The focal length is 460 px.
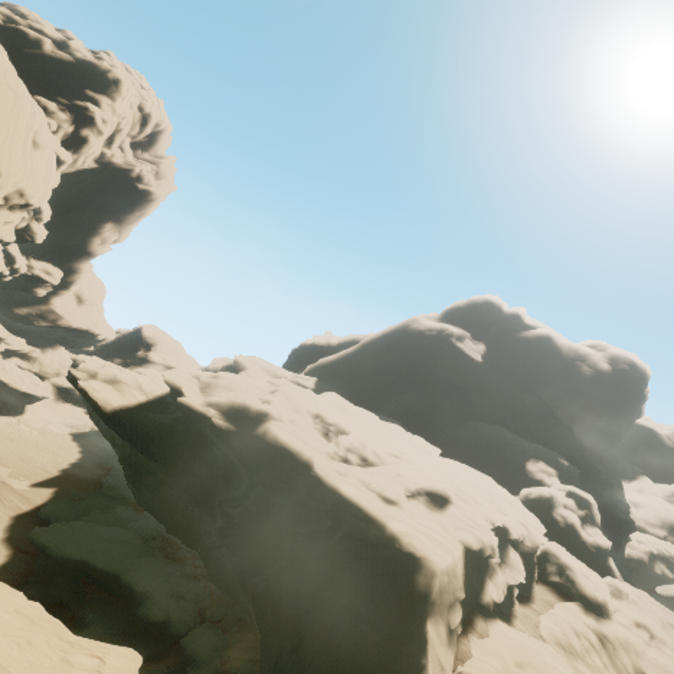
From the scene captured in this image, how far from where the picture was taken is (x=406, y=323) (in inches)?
2753

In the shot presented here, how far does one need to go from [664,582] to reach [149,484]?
212 feet

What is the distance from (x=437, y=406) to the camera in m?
57.0

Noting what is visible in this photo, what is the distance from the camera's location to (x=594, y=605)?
96.4 ft

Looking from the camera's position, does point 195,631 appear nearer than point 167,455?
Yes

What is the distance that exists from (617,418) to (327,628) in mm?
61012

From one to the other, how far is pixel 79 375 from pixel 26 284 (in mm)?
44664

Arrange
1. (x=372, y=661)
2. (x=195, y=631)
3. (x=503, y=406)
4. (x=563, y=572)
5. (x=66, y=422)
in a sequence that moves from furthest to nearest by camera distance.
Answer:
1. (x=66, y=422)
2. (x=503, y=406)
3. (x=563, y=572)
4. (x=195, y=631)
5. (x=372, y=661)

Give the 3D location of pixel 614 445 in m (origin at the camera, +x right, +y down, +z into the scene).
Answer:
(40.33, 15.97, 64.11)

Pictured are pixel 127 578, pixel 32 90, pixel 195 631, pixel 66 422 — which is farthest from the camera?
pixel 66 422

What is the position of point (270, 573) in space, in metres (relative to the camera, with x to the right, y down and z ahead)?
(-3.41, 12.38, 23.47)

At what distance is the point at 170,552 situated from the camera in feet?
119

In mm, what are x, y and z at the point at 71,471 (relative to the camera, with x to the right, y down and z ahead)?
(-28851, 14939, 51115)

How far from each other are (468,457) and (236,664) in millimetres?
36212

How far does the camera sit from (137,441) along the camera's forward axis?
3021cm

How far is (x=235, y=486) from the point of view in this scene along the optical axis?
2809cm

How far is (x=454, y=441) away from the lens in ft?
179

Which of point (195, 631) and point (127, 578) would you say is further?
point (127, 578)

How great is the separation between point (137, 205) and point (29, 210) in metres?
23.9

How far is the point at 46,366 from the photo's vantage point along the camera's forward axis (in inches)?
2860

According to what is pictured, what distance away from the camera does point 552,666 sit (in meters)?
22.2

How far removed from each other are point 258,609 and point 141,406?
16219mm

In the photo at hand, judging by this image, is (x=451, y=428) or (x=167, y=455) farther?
(x=451, y=428)
